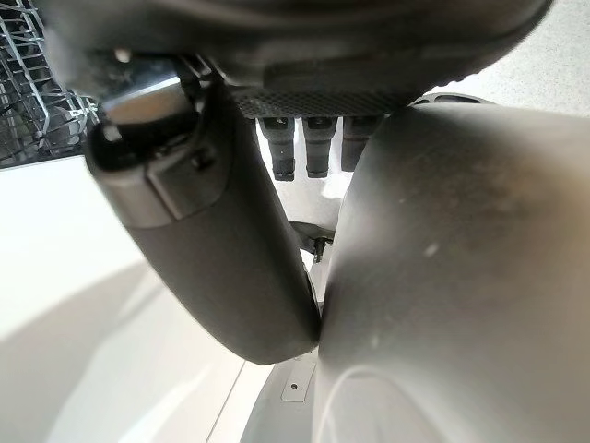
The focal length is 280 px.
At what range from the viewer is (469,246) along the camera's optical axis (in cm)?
8.2

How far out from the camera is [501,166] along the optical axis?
0.063 meters

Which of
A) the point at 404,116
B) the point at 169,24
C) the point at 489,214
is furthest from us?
the point at 404,116

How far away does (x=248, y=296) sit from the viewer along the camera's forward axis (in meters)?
0.072

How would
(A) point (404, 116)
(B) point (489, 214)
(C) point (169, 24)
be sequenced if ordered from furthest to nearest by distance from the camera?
(A) point (404, 116), (B) point (489, 214), (C) point (169, 24)

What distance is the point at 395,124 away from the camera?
0.091m

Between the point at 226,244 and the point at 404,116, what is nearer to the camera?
the point at 226,244

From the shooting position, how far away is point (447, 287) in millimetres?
81

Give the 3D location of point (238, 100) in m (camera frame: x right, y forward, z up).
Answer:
(-0.014, 0.071, 0.033)

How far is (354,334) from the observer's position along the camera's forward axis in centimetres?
7.1

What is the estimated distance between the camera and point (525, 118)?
0.069m

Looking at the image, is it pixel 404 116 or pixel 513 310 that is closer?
pixel 513 310

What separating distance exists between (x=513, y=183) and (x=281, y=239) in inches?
2.08

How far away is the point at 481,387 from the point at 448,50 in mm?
59

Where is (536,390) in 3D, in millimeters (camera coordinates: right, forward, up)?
(39, 45, -26)

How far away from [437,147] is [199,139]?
0.213 ft

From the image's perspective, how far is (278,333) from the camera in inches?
3.33

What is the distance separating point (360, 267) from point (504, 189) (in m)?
0.037

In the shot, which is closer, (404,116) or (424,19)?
(424,19)

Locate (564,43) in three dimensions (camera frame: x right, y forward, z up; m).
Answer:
(0.528, 0.535, 0.364)

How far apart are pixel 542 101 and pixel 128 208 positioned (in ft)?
2.598

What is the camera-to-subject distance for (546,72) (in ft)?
1.836

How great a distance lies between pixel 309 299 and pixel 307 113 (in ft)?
0.191
